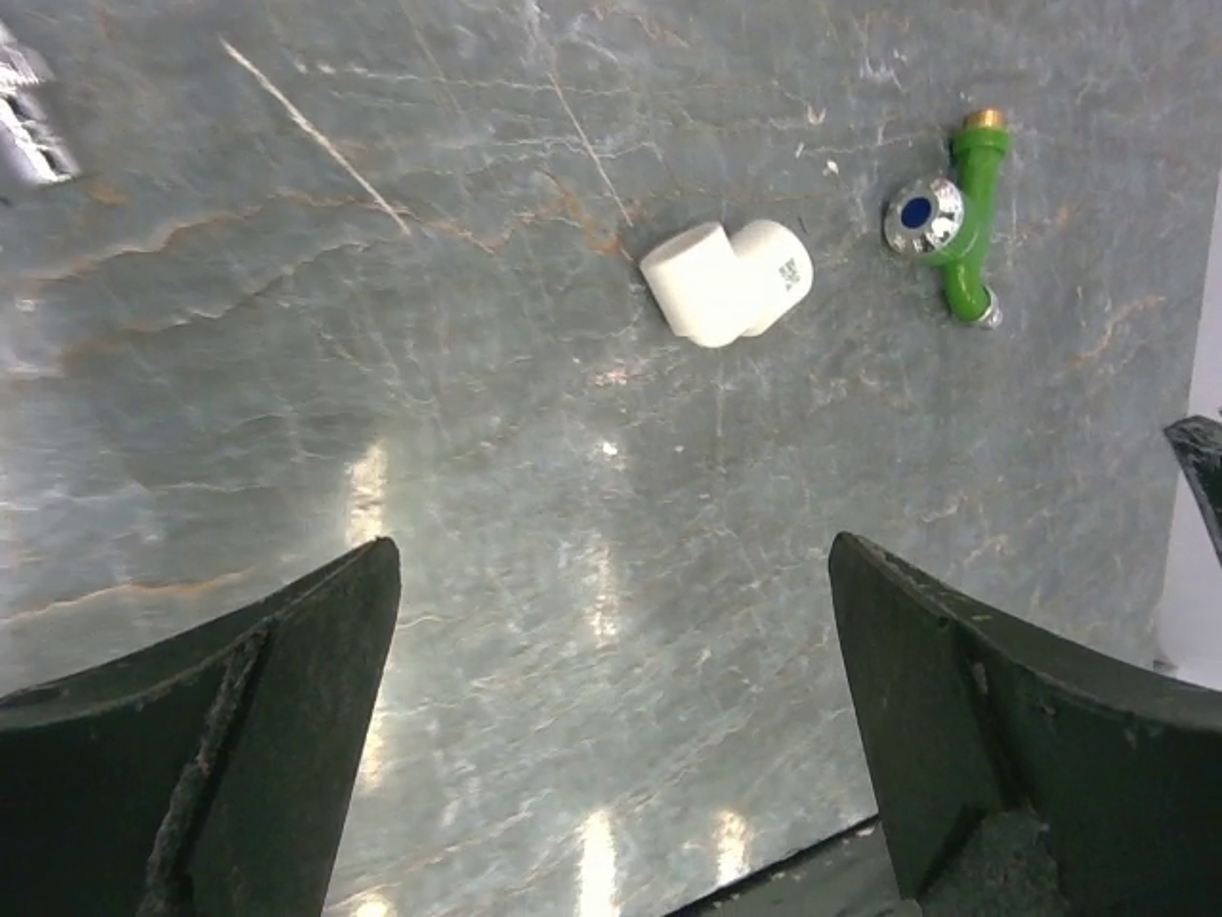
1. Check this for me: is the white plastic elbow fitting wider than 2.7 centimetres?
yes
2. For the green faucet to end up horizontally centred in the image, which way sideways does it need to move?
left
3. Which way across the photo must the white plastic elbow fitting be dragged so that it reaches the green faucet? Answer right or left.
right
